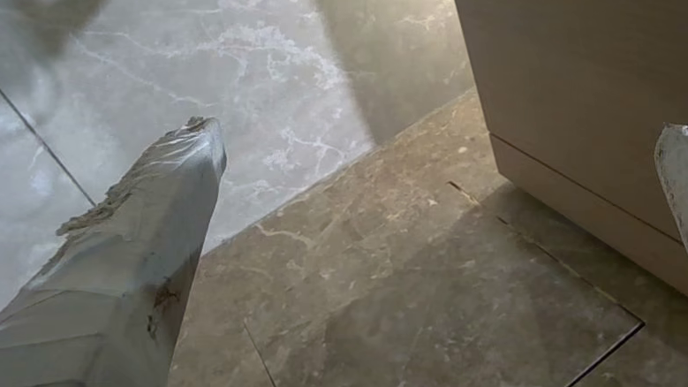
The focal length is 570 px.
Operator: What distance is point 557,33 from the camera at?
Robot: 0.422 m
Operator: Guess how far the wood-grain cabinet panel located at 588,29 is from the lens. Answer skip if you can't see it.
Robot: 0.391 m
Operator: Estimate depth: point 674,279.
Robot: 0.474 m
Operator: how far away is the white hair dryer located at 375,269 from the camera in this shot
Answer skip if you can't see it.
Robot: skip
